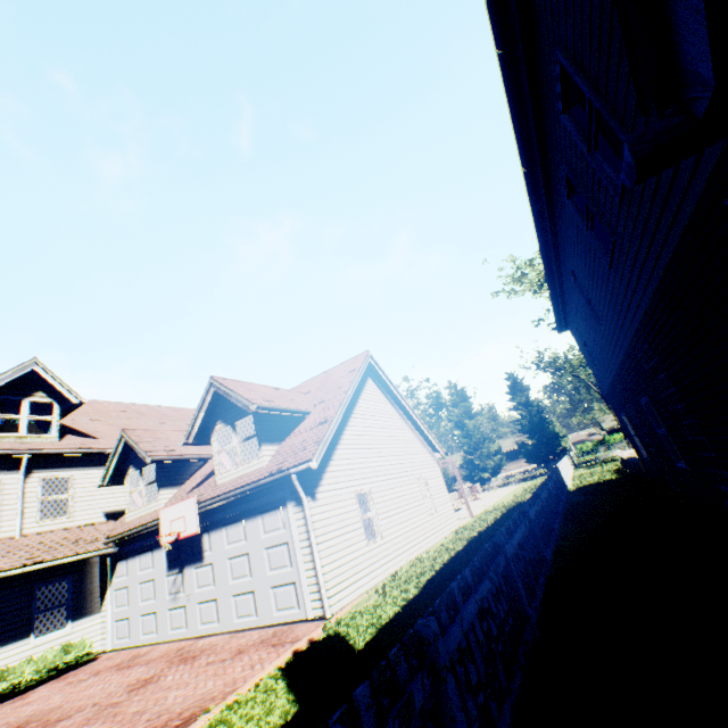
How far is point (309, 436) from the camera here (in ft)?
34.5

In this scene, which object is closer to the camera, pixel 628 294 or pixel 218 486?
pixel 628 294

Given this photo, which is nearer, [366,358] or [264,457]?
[264,457]

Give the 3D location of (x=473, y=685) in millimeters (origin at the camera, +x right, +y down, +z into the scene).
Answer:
(844, 2471, 2799)

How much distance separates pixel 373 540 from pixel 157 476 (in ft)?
26.2

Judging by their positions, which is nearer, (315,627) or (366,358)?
(315,627)

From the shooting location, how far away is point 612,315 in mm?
7426

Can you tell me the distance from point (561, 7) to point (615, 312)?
5170mm

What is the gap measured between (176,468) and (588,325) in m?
14.7

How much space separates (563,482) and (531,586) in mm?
14846

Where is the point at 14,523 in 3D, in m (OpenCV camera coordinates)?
(-11.40, 5.21, 11.86)

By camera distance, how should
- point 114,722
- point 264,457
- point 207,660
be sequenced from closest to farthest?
point 114,722, point 207,660, point 264,457

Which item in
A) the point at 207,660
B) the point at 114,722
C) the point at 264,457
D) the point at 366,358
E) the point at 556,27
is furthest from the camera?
the point at 366,358

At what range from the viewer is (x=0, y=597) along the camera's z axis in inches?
432

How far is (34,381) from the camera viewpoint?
14.1 m

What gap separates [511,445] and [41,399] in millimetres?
61533

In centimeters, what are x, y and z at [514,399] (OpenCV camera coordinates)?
(1777, 422, 4291)

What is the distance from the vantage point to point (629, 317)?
6.34 m

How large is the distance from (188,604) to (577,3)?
14662 mm

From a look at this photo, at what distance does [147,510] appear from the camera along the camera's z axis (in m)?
12.8

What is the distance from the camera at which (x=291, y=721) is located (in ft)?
13.9

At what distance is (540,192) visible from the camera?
7.36 meters

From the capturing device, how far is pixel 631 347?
713 cm
